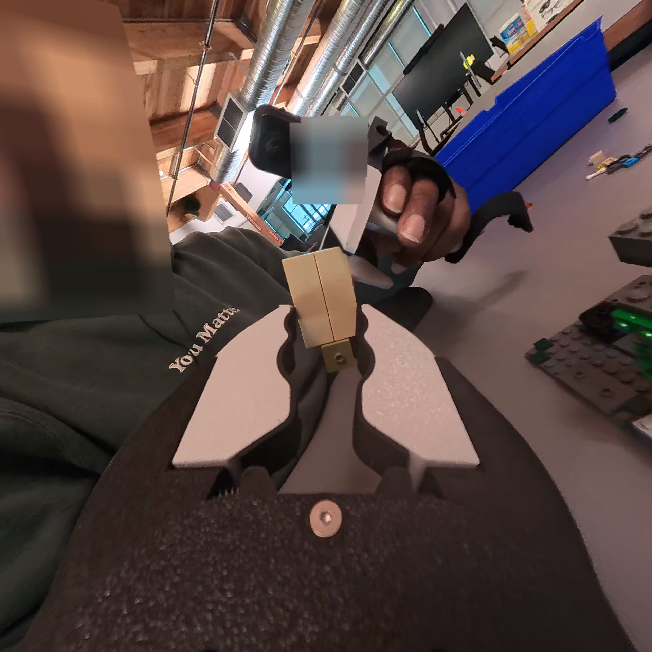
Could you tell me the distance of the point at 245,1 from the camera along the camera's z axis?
10.634ft

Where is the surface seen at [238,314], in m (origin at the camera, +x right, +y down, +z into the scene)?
(-0.112, -0.015, 0.350)

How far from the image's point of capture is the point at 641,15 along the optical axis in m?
0.44

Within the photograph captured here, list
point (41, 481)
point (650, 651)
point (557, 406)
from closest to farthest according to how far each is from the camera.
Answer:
point (650, 651) → point (557, 406) → point (41, 481)

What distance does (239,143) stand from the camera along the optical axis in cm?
413.6

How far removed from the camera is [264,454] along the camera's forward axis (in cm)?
6.8

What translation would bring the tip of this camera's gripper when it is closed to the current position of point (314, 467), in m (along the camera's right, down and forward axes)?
(-0.011, 0.151, 0.132)

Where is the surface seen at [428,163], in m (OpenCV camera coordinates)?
(0.067, -0.106, 0.179)

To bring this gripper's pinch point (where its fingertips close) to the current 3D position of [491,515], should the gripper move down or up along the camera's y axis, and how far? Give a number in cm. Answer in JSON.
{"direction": "down", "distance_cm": 4.6}

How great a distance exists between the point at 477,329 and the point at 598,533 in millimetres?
165

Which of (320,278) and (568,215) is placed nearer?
(320,278)

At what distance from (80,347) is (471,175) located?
536 millimetres

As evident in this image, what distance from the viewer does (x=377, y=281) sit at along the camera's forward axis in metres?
0.20

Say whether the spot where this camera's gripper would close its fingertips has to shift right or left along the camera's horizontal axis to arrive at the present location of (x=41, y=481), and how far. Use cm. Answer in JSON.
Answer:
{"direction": "left", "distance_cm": 23.2}

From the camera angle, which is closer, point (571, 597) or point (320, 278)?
point (571, 597)

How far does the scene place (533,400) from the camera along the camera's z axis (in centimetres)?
16.9

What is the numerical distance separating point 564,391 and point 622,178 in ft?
0.81

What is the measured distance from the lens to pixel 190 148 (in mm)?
4284

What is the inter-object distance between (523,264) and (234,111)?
15.136ft

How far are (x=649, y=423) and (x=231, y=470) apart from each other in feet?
0.53

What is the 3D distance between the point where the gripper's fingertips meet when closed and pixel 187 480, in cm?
9.9

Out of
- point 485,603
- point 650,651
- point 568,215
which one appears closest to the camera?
point 485,603

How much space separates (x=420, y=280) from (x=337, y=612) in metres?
0.43

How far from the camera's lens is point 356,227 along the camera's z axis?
0.13m

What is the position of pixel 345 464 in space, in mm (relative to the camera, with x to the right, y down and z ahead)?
(17, 125, 248)

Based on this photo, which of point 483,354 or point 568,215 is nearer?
point 483,354

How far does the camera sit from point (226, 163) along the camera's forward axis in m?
4.32
